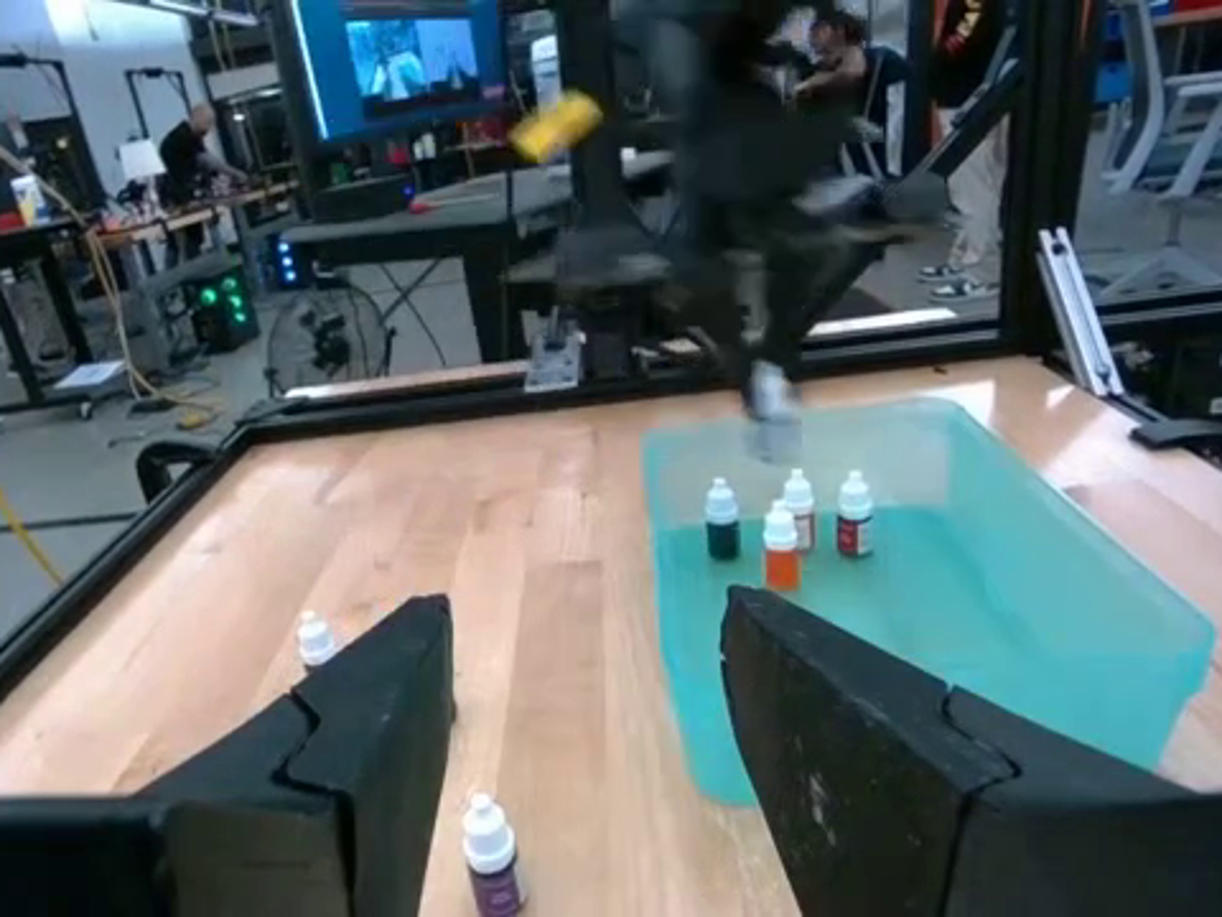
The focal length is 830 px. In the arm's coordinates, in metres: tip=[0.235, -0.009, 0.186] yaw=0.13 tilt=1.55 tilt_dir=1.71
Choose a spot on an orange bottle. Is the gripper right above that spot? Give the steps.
Orange bottle: at (782, 561)
Going straight down, the gripper lands: below the image
Error right in the image ≈ 0.114 m
Error up in the image ≈ 0.297 m
Image right, in the arm's axes = (cos(yaw), sin(yaw)) = (cos(0.13), sin(0.13)) = (0.992, 0.130)
Image up, in the arm's axes = (-sin(yaw), cos(yaw)) = (-0.130, 0.992)
Move = error right * image right + error up * image up = 0.114 * (0.992, 0.130) + 0.297 * (-0.130, 0.992) = (0.074, 0.309) m
Target = tip + move = (0.235, -0.009) + (0.074, 0.309) = (0.309, 0.300) m
Length of the move = sqrt(0.074^2 + 0.309^2) = 0.318 m
Lined up (within 0.02 m)? 0.318 >= 0.02, so no
